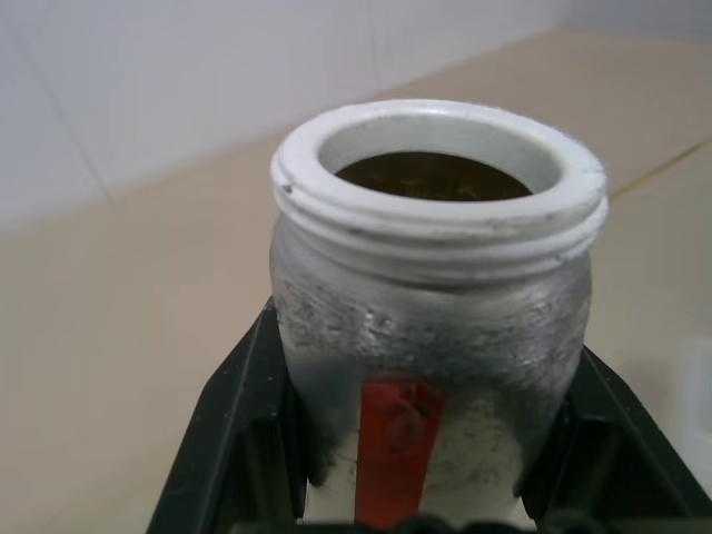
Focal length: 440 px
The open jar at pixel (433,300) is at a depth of 0.052 metres.
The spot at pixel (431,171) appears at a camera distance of 0.071 metres.
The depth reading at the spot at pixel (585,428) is 0.062 metres.
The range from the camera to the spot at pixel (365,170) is 0.070 metres.
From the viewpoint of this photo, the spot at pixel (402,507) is 0.065 metres away.
